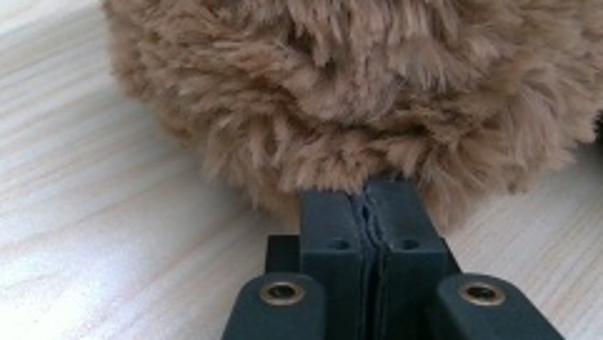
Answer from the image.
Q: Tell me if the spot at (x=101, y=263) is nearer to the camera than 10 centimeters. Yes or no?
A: No
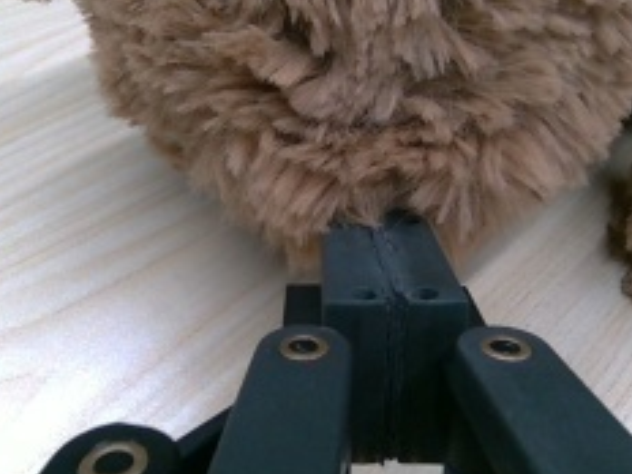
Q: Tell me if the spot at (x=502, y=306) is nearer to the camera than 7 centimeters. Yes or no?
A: No
